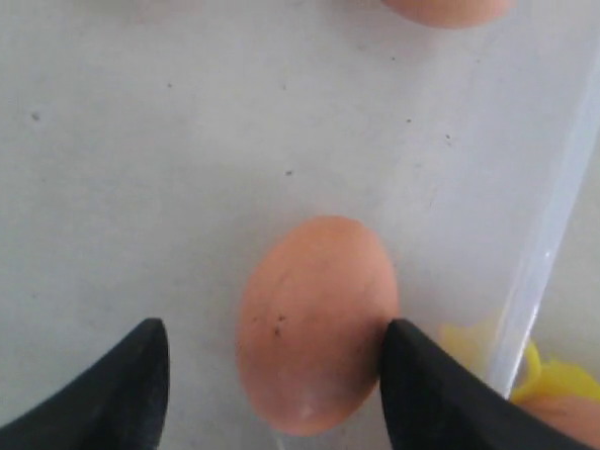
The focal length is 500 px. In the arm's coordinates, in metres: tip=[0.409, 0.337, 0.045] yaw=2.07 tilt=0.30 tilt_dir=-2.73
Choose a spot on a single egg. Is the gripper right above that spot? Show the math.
Single egg: at (315, 324)
Going straight down, the gripper lands at: (279, 355)
Gap right in the picture ≈ 0.008 m
Gap up in the picture ≈ 0.008 m
Picture right, in the arm's axes = (cos(yaw), sin(yaw)) = (cos(2.07), sin(2.07)) = (-0.479, 0.878)
Picture up, in the arm's axes = (-sin(yaw), cos(yaw)) = (-0.878, -0.479)
Move = gap right * picture right + gap up * picture up = 0.008 * (-0.479, 0.878) + 0.008 * (-0.878, -0.479) = (-0.011, 0.003) m
New position = tip + move = (0.409, 0.337) + (-0.011, 0.003) = (0.398, 0.340) m
Length of the move = sqrt((-0.011)^2 + 0.003^2) = 0.011 m
Lined up (within 0.02 m)? 0.011 < 0.02, so yes
